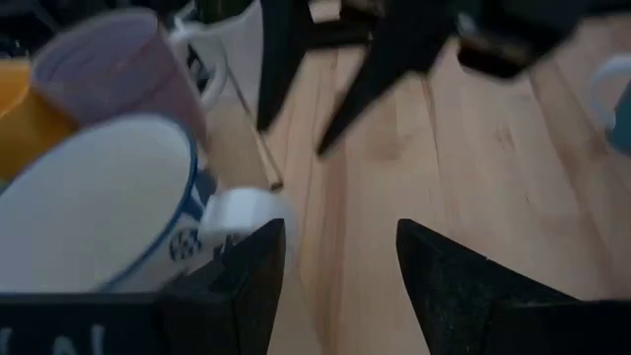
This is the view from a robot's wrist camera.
What is the vector from the point where the gripper's fingertips close together to the handle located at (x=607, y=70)? Camera axes: x right, y forward, z up. Unit: metres.
(0.276, 0.202, 0.128)
Please determine the vector pointing from the gripper's fingertips to the lilac mug, with components in metres along the camera axes (x right, y forward, z up).
(-0.127, 0.069, 0.080)
